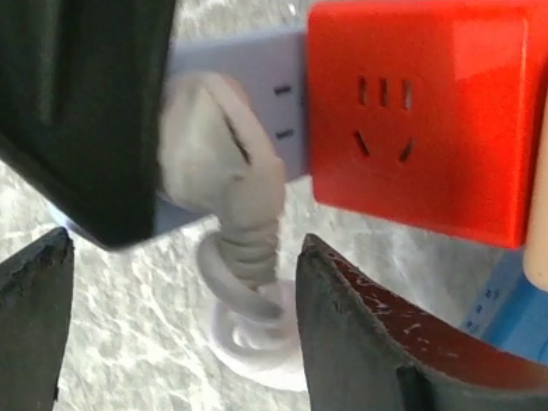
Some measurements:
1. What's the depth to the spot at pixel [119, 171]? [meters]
about 0.126 m
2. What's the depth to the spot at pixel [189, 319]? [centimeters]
about 35.6 cm
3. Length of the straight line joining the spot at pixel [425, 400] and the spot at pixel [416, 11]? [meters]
about 0.104 m
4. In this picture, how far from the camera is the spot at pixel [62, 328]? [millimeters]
about 135 mm
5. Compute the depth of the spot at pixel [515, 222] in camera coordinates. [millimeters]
about 144 mm
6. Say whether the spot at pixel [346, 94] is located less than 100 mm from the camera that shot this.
no
